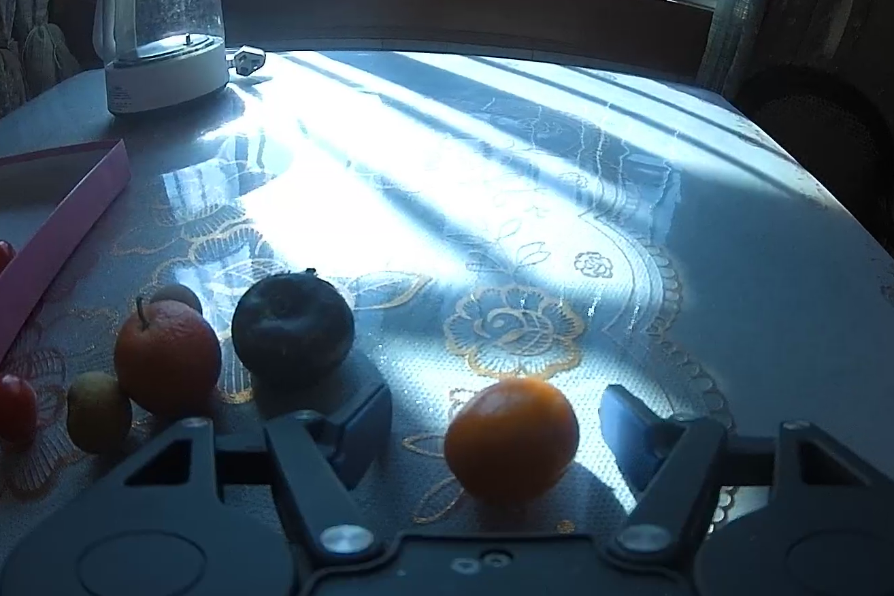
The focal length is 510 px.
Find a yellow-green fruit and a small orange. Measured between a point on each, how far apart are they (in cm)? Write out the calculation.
Yellow-green fruit: at (99, 411), depth ≈ 12.1 cm
Small orange: at (512, 440), depth ≈ 12.8 cm
Offset across the image ≈ 13.2 cm
Depth offset = 12.8 - 12.1 = 0.7 cm
Distance = √(offset across the image² + depth offset²) = √(13.2² + 0.7²) = 13.2 cm
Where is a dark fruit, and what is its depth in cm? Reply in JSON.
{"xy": [291, 328], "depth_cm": 15.9}
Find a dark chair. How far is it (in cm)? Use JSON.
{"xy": [823, 139], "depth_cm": 87.7}
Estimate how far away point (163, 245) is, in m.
0.228
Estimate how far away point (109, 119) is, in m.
0.376
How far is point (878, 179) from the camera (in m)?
0.886
